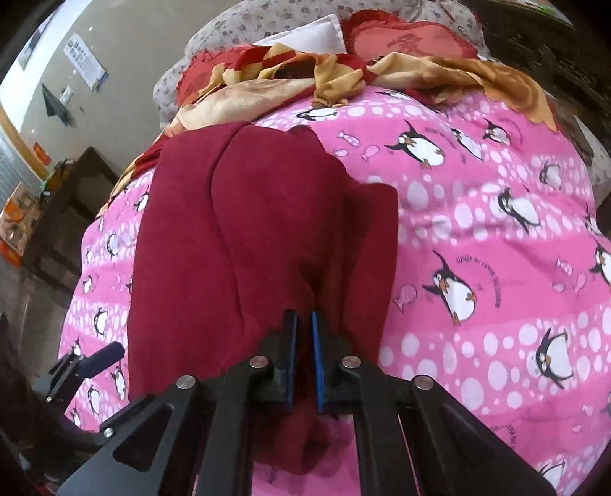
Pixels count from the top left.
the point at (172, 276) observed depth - 150 mm
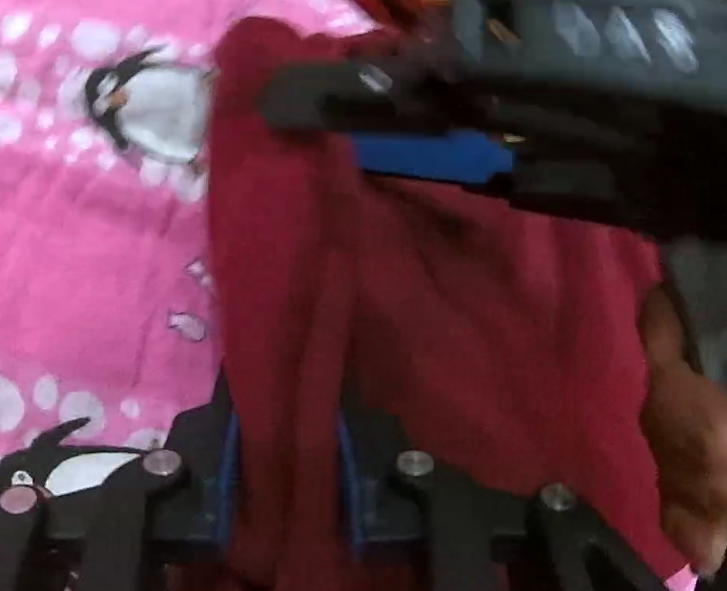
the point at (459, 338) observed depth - 176 mm
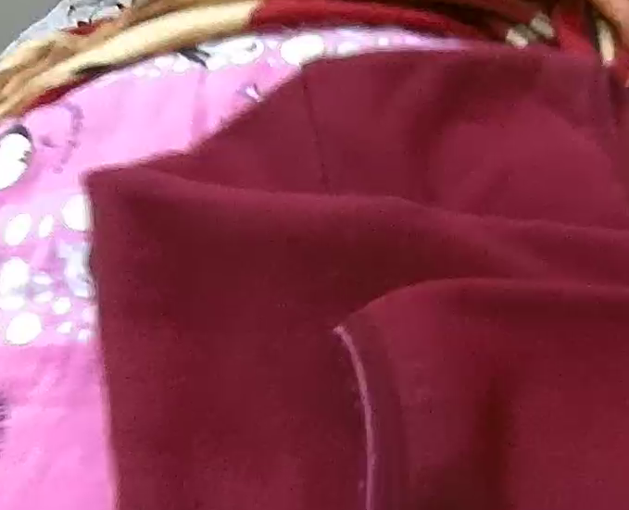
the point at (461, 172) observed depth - 177 mm
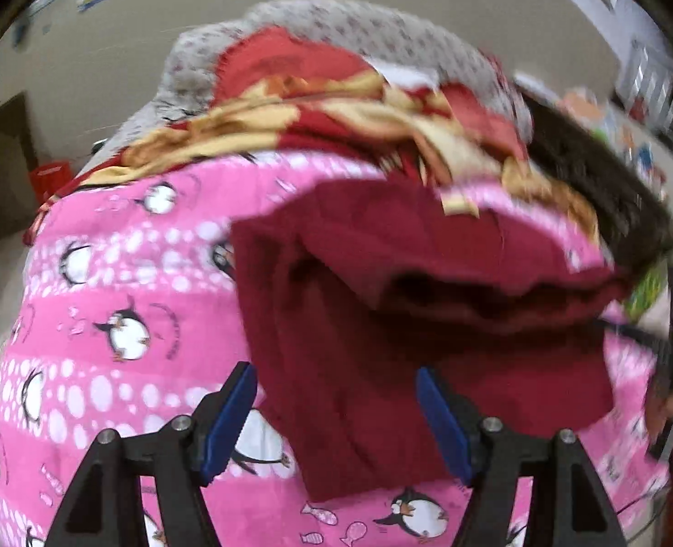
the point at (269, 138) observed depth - 275 mm
